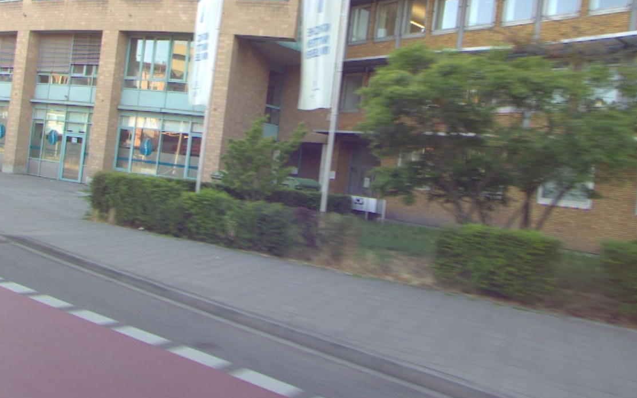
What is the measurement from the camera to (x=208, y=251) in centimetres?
1010

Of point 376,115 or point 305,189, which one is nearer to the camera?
point 376,115

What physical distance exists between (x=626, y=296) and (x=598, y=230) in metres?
12.1

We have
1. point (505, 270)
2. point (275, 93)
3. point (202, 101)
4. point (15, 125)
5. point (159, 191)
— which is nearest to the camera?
point (505, 270)

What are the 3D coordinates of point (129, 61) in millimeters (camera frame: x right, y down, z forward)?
(-8572, -6001, 24671)

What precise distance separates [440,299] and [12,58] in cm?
2699

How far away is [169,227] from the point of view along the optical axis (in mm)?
11362

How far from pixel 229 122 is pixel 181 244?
44.4ft

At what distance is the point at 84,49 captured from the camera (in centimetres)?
2534

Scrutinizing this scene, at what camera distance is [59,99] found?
84.8ft

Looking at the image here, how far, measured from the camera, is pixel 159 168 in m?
24.2

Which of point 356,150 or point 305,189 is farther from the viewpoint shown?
point 356,150

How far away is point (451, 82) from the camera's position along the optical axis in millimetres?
8462

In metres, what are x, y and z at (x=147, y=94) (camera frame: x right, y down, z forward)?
(-7.60, -4.47, 24.28)

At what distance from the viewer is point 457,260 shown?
8.91m

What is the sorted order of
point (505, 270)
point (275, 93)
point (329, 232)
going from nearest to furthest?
point (505, 270) < point (329, 232) < point (275, 93)

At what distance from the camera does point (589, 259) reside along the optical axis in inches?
653

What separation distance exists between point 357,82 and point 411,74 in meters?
19.2

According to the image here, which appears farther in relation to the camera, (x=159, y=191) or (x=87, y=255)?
(x=159, y=191)

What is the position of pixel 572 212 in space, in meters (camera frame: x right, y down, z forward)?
(8.35, 0.40, 19.91)

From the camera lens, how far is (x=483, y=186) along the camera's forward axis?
37.6 feet

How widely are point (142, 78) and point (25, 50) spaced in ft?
22.1

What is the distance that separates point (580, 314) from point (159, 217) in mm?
7644
